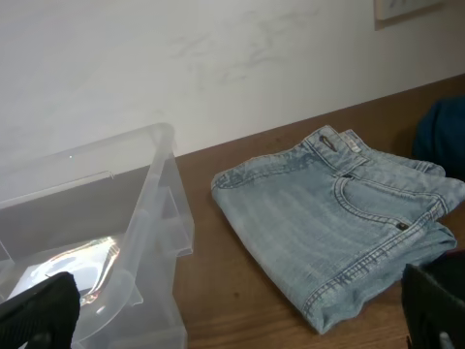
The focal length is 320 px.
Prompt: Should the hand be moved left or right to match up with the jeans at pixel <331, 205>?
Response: right

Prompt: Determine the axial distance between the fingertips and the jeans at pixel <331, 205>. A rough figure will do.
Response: 22 cm

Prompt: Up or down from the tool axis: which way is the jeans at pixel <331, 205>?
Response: down

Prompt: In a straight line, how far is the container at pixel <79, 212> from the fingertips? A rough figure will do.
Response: 40 cm

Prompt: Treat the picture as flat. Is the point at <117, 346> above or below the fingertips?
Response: below

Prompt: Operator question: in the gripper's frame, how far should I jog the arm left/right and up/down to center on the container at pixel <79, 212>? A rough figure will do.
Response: left: 21 cm / down: 16 cm

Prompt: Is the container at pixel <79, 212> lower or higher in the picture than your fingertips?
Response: higher

